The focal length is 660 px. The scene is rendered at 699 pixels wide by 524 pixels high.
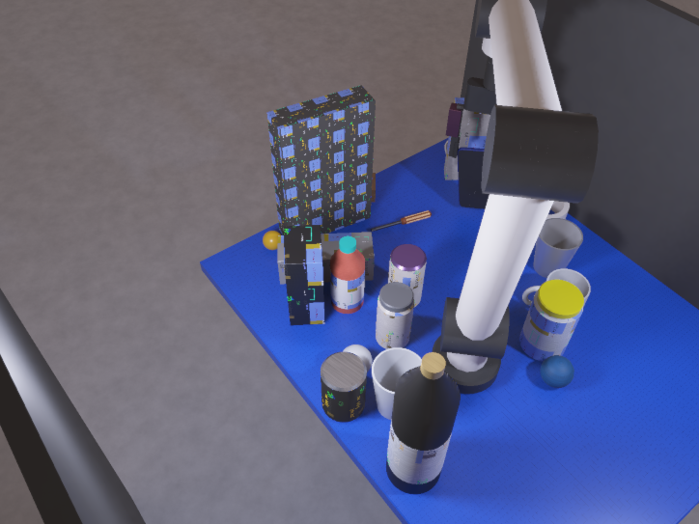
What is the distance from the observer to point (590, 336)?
48.25 inches

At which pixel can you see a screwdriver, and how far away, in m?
(405, 220), 1.403 m

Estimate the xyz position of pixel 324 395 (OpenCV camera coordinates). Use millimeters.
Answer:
(-40, 215, 1063)

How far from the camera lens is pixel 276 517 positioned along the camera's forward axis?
1.741 m

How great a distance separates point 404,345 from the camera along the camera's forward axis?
1.196m

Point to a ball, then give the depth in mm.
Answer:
(557, 372), 1115 mm

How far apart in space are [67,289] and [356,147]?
4.657 feet

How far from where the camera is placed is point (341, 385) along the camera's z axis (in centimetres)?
102.7

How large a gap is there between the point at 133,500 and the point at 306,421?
511mm

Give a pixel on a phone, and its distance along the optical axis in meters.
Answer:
[470, 178], 1.358 meters

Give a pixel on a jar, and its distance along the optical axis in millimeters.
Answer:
(551, 319), 1095 millimeters

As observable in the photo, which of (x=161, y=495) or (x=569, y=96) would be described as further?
(x=161, y=495)

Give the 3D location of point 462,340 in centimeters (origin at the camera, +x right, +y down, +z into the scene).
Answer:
(18.2, 12.5, 105.4)

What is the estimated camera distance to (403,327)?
45.14 inches

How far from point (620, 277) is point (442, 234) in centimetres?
36.6

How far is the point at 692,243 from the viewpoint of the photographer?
121.1cm

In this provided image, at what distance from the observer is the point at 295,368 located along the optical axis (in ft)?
3.856

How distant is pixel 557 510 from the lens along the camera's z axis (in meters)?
1.011

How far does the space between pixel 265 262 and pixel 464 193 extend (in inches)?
17.47
